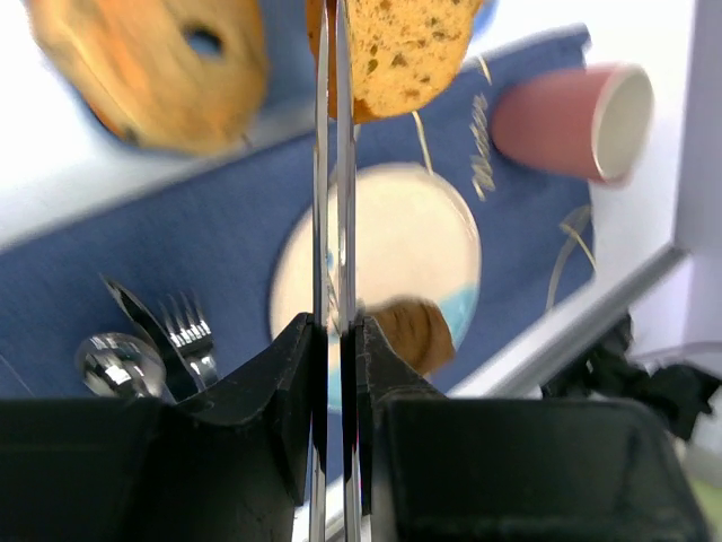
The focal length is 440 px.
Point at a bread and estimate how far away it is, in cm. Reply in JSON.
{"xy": [161, 95], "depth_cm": 19.7}
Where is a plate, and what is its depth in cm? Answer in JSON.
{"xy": [417, 234], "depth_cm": 36.8}
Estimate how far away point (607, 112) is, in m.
0.34
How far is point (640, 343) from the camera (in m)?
0.71
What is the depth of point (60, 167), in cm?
22.8
